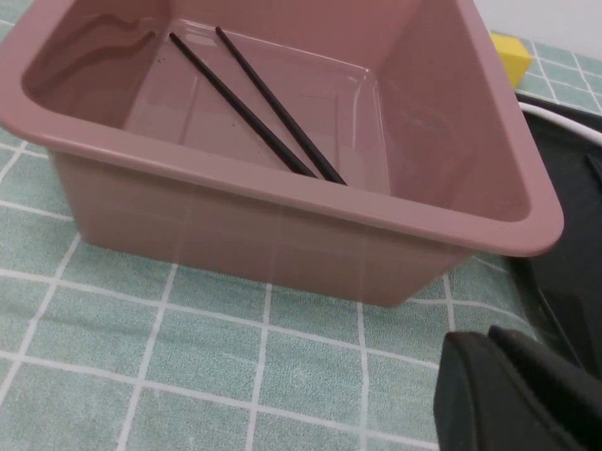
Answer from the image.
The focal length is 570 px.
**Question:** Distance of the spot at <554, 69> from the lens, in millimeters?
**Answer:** 589 mm

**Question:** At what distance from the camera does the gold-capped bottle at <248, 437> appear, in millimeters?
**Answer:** not in the image

